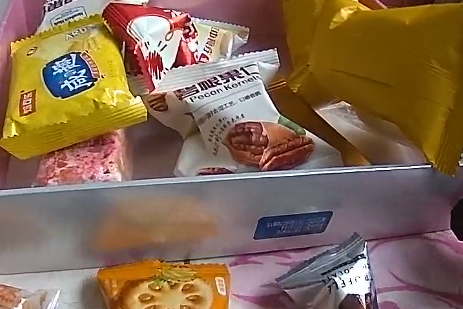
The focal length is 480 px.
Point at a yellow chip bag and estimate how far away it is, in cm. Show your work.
Location: (68, 79)
Edges: (7, 105), (123, 66)
Apparent span = √((123 - 7)² + (105 - 66)²) = 122 px
True span ≈ 5.4 cm
Distance from the camera = focal length × true span / apparent span = 480 × 5.4 / 122 = 21.2 cm
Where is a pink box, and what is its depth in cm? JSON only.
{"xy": [21, 228], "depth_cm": 17.0}
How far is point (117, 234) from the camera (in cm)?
18.0
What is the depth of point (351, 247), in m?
0.176
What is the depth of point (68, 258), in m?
0.187
